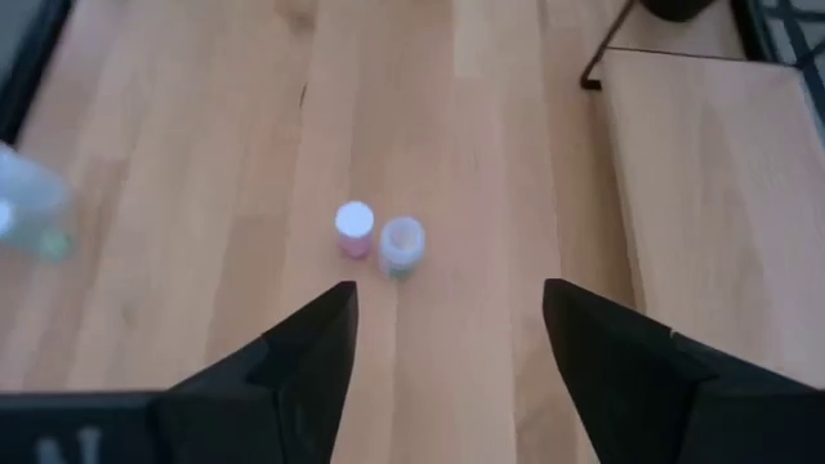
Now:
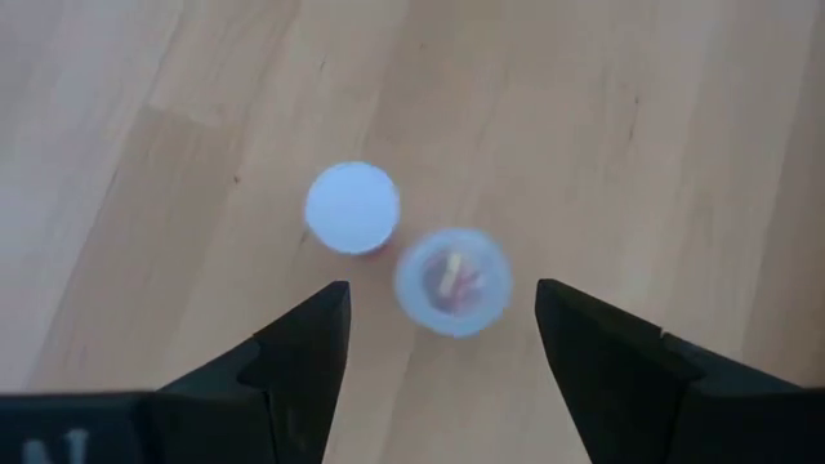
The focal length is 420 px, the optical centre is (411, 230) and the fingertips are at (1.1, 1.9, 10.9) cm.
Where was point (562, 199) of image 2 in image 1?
[451, 207]
